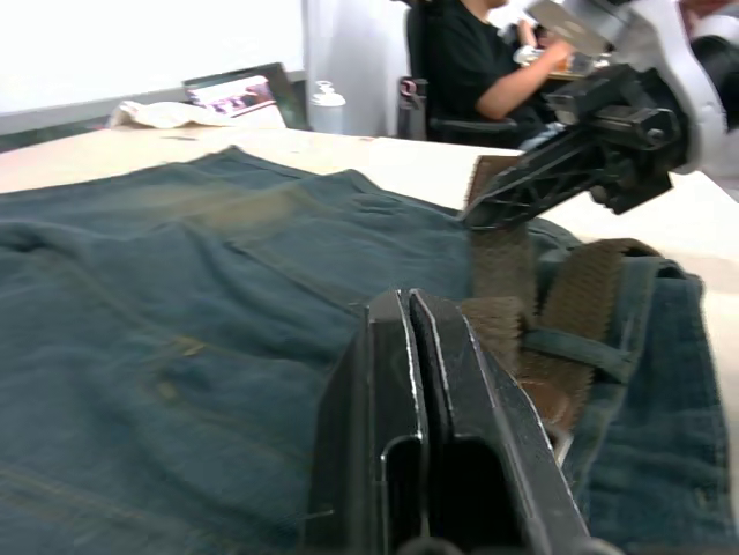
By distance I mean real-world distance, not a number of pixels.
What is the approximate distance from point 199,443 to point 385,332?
0.398 ft

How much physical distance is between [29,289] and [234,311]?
114 millimetres

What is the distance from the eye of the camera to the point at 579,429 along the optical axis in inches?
6.43

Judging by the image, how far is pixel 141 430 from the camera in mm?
168

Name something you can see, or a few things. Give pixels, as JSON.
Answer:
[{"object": "person", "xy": [485, 59]}]

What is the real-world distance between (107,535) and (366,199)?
11.86 inches

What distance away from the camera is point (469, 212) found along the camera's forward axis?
0.763 feet

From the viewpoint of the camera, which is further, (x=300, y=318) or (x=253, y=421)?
(x=300, y=318)

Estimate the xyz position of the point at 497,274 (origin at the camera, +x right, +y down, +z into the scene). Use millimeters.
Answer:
(65, 0, 228)

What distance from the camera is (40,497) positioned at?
0.144 meters

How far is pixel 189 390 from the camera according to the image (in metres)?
0.186

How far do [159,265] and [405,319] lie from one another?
224mm

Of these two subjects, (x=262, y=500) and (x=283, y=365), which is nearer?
(x=262, y=500)

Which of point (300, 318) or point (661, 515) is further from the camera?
point (300, 318)

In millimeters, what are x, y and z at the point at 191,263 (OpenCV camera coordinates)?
(-105, -7, 269)

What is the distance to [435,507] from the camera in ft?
0.199

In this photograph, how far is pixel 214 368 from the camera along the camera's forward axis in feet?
0.650

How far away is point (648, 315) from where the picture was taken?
7.99 inches
